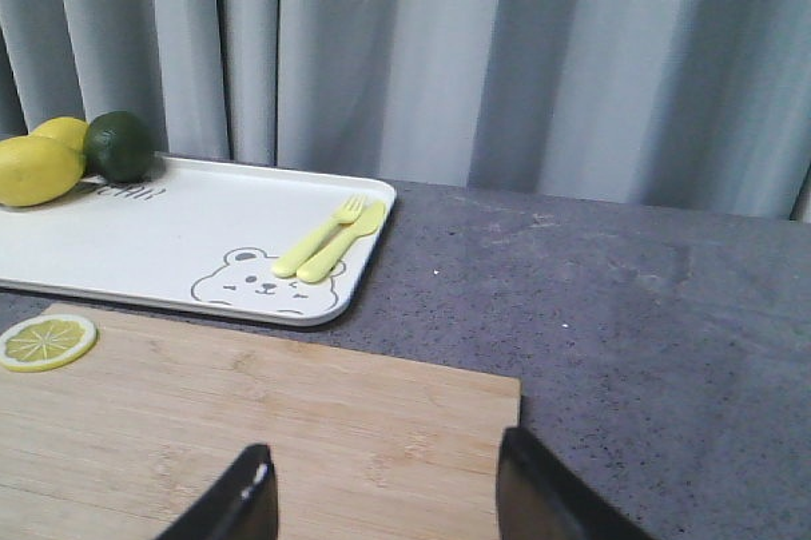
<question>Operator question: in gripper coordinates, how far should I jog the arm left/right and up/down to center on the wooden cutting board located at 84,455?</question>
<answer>The sideways and vertical offset from the gripper's axis to the wooden cutting board located at 84,455 is 6.2 inches left and 4.9 inches down.</answer>
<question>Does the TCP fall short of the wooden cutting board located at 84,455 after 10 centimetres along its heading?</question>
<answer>Yes</answer>
